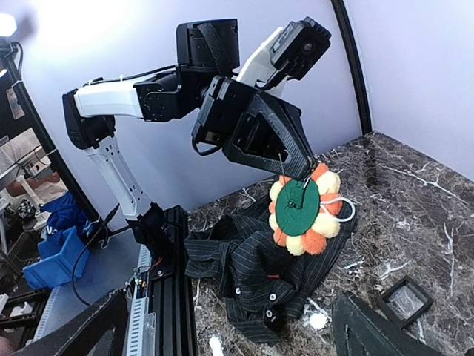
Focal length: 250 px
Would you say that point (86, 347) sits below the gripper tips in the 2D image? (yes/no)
Yes.
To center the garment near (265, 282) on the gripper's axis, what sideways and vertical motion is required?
You'd move 5.8 centimeters right and 24.2 centimeters down.
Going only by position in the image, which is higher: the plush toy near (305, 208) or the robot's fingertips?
In the image, the plush toy near (305, 208) appears higher than the robot's fingertips.
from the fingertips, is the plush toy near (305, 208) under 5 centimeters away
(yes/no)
No.
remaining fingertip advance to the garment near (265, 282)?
The garment near (265, 282): 22.4 centimeters.
